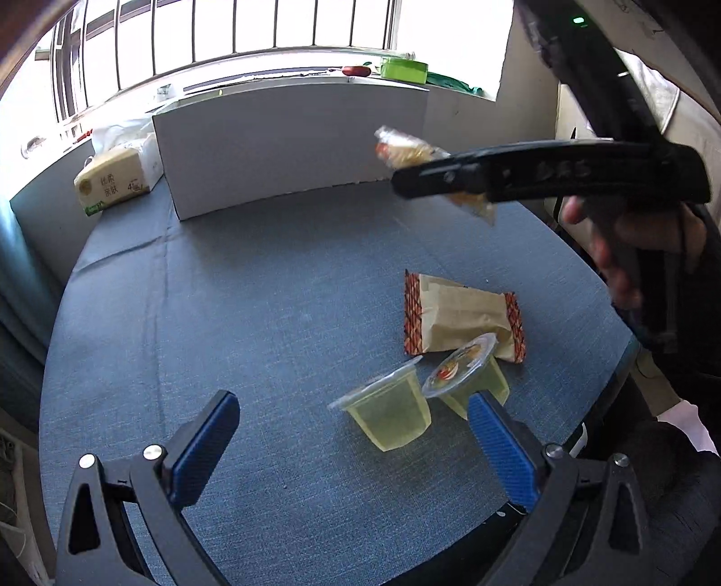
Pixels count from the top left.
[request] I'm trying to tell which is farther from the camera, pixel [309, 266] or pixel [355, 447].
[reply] pixel [309, 266]
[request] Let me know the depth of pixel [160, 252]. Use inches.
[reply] 8.0 in
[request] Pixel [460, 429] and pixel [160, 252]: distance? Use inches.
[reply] 10.7 in
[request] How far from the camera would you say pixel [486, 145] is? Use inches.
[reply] 24.1 in
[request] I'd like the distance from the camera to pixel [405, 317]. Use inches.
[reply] 6.6 in
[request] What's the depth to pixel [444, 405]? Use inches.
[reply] 5.5 in
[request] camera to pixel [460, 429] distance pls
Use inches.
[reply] 5.2 in
